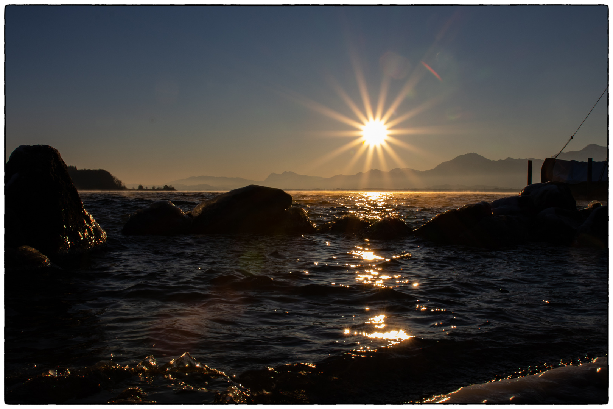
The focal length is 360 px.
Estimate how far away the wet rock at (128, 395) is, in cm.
233.2
